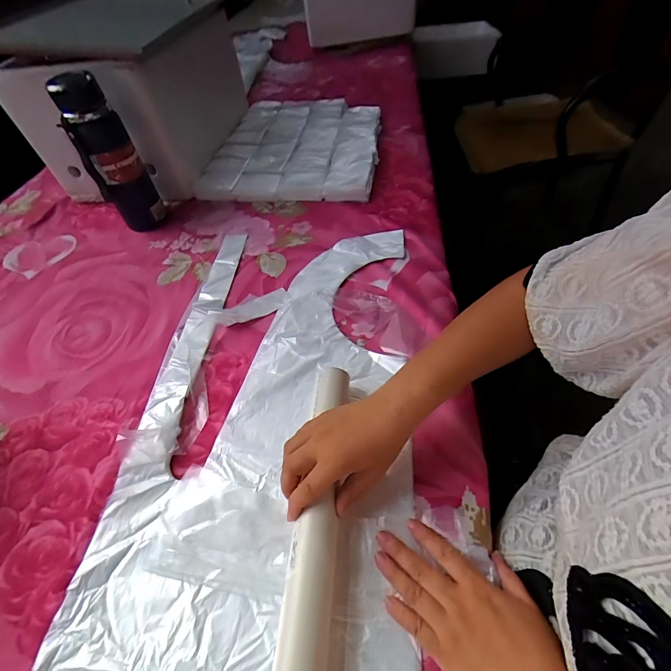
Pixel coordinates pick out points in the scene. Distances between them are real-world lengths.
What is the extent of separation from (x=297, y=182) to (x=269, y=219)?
9.3 cm

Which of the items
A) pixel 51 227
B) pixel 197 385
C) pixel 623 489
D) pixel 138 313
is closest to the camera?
pixel 623 489

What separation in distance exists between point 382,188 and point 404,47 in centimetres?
75.0

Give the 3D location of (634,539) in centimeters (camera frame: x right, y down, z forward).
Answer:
(16.2, 11.1, 19.4)

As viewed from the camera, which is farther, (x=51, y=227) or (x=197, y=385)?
(x=51, y=227)

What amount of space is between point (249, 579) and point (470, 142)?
4.439 ft

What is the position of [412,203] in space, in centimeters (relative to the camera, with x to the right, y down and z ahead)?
(14.0, -24.0, 65.2)

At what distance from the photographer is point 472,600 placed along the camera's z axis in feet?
0.90

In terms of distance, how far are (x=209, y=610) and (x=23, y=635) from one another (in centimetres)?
15.7

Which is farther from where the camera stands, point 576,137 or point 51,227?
point 576,137

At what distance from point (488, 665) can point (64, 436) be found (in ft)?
1.54

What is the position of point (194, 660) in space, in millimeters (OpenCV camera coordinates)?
(-112, 258, 285)

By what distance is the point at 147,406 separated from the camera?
42.9 centimetres

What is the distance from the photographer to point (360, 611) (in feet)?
0.97

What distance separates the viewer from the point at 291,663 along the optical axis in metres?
0.26

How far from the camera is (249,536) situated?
0.33 m

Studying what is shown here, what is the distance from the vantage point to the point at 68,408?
1.451 ft

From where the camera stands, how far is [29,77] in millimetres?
545

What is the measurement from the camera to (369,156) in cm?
70.3

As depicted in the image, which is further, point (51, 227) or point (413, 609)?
point (51, 227)

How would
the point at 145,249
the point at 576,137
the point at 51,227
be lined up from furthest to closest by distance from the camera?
the point at 576,137, the point at 51,227, the point at 145,249

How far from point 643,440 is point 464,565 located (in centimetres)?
17.0

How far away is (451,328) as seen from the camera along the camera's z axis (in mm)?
363
